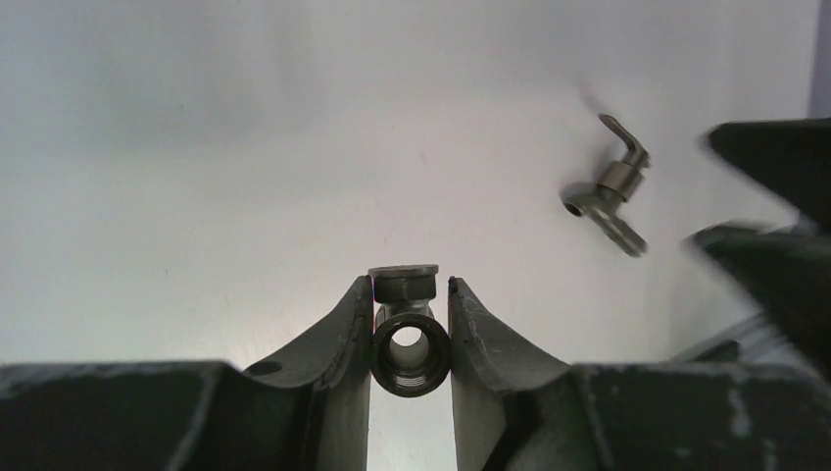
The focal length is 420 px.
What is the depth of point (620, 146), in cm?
37.6
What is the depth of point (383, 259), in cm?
27.8
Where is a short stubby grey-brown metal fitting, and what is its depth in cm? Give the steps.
Position in the image: (411, 367)
Endpoints: (408, 266), (411, 396)
Span in the image = √((411 - 408)² + (396 - 266)²) = 130 px
Physical span ≈ 4.3 cm
Depth = focal length × physical span / span in the image = 420 × 4.3 / 130 = 13.9 cm
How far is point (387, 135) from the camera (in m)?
0.266
